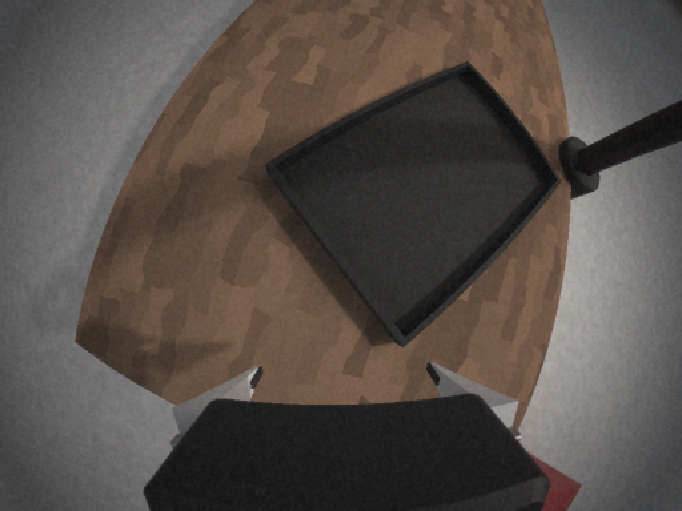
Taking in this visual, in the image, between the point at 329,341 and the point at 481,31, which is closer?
the point at 329,341

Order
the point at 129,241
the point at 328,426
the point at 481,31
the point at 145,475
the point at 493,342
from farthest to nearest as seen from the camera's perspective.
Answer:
the point at 145,475, the point at 481,31, the point at 493,342, the point at 129,241, the point at 328,426

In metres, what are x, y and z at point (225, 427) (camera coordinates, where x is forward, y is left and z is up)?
(0.045, 0.022, -0.033)

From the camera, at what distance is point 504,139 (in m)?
0.296

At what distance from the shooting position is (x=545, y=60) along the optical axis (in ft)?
1.148

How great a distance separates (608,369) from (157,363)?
93.13 inches

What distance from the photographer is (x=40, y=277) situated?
0.866 m

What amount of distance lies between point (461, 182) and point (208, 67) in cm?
32.1

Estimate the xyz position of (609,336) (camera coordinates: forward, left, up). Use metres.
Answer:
(1.259, -1.814, -0.545)

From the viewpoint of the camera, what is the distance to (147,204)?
0.236 metres

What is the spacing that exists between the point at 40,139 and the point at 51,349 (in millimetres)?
1244

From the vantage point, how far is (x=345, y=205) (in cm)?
25.8

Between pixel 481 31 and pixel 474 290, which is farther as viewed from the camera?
pixel 481 31

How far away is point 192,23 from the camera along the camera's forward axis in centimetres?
112.6

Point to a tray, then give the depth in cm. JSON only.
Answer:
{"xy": [417, 193], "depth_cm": 26.9}

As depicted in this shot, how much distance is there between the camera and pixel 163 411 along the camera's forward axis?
906mm

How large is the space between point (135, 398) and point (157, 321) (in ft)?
3.689

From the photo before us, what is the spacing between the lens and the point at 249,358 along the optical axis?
0.767 ft
